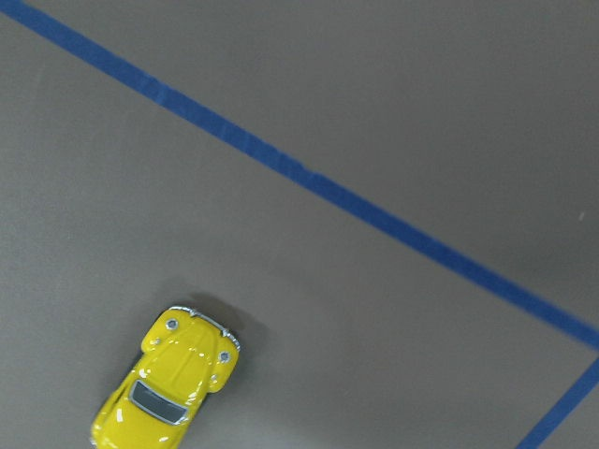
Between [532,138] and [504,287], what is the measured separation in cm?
7.6

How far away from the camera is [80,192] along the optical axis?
0.745ft

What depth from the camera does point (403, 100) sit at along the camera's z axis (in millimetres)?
203

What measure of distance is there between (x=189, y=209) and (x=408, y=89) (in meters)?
0.123

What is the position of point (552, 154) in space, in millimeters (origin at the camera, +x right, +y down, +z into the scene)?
(119, -34, 205)

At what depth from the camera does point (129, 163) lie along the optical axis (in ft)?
0.724

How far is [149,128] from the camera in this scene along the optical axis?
0.215 metres

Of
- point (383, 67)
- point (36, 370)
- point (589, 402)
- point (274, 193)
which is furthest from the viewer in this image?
point (36, 370)

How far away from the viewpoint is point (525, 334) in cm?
23.1

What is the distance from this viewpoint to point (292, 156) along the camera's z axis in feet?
0.702

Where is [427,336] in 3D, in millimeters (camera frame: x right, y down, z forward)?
(69, 60, 236)

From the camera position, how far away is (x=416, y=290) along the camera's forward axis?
229 mm

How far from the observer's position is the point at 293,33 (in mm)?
198

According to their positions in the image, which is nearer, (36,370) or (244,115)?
(244,115)

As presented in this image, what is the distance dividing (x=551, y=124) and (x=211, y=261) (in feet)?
0.590

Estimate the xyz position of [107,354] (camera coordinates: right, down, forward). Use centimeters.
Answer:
(-11.3, 7.5, 25.5)

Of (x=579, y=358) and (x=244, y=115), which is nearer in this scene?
(x=244, y=115)

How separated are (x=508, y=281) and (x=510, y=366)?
0.167ft

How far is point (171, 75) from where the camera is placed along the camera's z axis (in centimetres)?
20.7

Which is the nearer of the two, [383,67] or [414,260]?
[383,67]

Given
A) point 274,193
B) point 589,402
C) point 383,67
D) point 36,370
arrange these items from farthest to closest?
point 36,370, point 589,402, point 274,193, point 383,67

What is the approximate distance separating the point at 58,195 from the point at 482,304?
0.230m

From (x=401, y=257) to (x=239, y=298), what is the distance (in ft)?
0.296
